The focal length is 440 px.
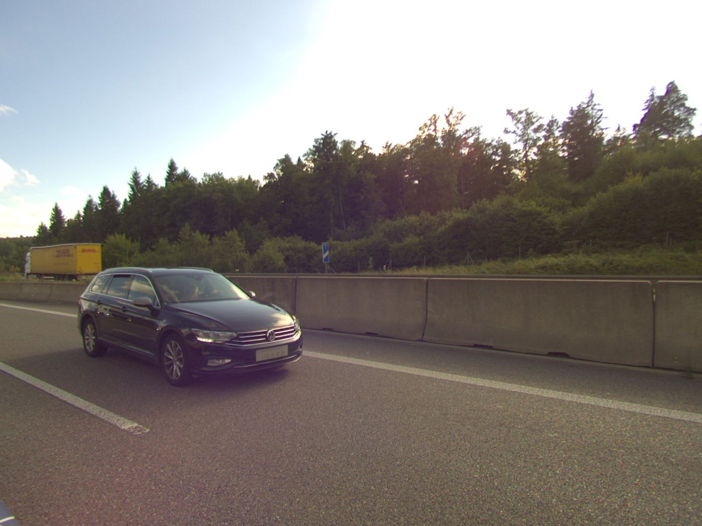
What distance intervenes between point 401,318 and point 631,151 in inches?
2064

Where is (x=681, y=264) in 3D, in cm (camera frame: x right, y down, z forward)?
(1694, 4, 2401)

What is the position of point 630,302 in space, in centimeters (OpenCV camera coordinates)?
(399, 56, 665)

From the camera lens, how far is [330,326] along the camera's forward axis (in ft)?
32.1

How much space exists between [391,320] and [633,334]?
4.02 m

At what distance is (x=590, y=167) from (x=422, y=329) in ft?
185

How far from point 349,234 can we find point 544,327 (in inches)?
2718

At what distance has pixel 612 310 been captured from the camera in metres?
6.78

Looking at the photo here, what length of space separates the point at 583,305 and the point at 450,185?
7235 centimetres

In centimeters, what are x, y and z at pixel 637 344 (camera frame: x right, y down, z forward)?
(403, 112, 655)

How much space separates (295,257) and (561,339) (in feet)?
150

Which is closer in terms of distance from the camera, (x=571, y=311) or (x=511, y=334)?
(x=571, y=311)

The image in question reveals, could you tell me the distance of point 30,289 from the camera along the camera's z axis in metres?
20.7

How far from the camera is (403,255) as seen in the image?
4193 centimetres

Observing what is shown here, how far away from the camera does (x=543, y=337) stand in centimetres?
726

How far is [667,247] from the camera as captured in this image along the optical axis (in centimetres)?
2849

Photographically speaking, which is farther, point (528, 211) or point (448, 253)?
point (448, 253)

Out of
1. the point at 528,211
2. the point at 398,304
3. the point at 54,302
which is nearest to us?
the point at 398,304

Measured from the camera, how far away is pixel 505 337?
299 inches

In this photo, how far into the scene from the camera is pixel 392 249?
43.6 m

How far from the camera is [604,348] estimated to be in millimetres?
6726

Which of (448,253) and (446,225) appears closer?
(448,253)

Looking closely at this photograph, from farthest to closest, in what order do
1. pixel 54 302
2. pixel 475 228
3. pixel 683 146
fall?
pixel 683 146 > pixel 475 228 > pixel 54 302
